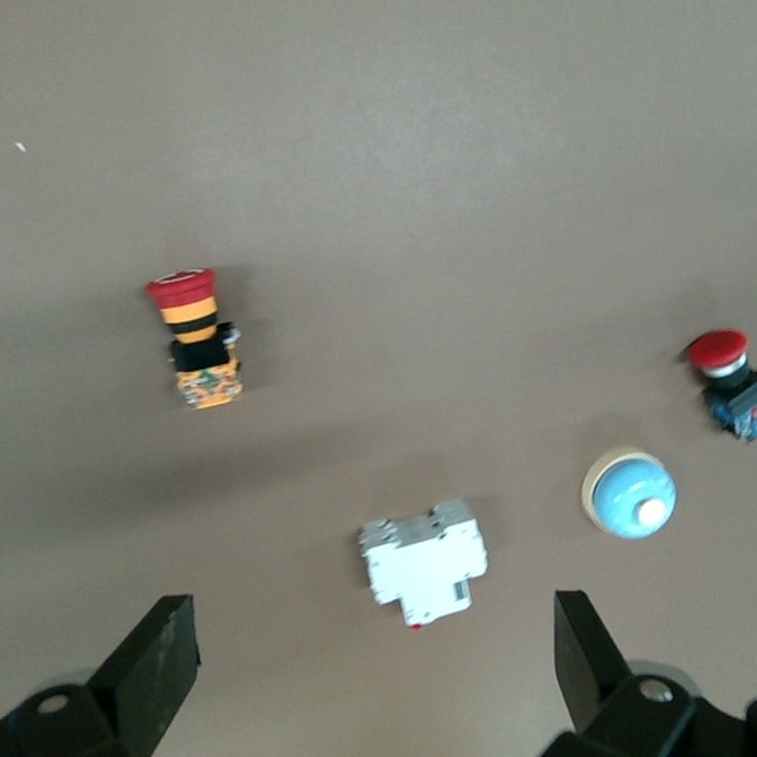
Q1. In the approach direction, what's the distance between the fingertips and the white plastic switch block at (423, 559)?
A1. 23.3 centimeters.

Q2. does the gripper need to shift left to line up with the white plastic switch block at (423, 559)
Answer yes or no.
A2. No.

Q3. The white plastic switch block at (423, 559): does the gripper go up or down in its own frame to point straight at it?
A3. Down.

